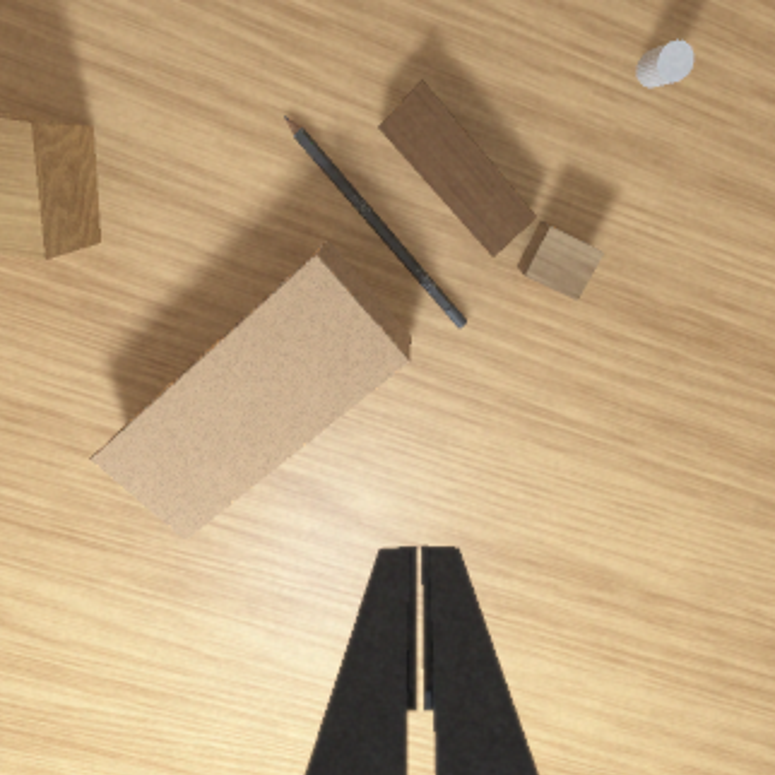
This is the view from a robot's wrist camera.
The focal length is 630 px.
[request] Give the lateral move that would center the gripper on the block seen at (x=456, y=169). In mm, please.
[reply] My estimate is 20 mm to the right.
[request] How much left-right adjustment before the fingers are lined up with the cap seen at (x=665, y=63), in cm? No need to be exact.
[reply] Looks like 12 cm to the right.
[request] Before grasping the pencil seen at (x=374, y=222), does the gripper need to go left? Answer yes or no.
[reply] yes
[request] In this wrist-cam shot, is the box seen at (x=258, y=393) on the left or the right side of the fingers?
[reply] Easy: left.
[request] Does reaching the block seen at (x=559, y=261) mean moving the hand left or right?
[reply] Right.
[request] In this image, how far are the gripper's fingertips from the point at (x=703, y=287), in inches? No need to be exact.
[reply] approx 13 in
